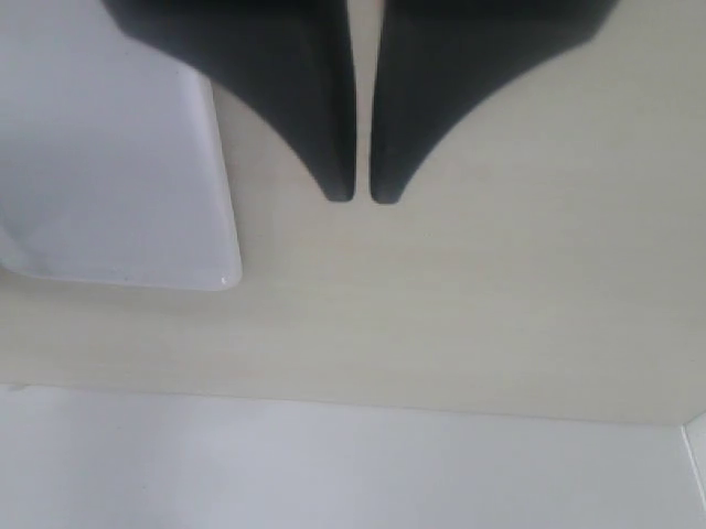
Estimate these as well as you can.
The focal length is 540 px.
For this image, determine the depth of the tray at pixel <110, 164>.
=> About 0.359 metres
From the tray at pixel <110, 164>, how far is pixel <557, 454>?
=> About 0.599 metres
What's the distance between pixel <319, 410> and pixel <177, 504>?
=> About 0.192 metres
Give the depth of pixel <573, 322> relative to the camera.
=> About 0.513 metres
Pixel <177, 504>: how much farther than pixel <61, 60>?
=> About 0.304 metres
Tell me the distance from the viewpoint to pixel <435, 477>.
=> About 0.648 metres
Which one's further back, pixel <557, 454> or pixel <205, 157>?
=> Pixel <557, 454>
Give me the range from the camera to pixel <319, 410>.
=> About 0.687 metres
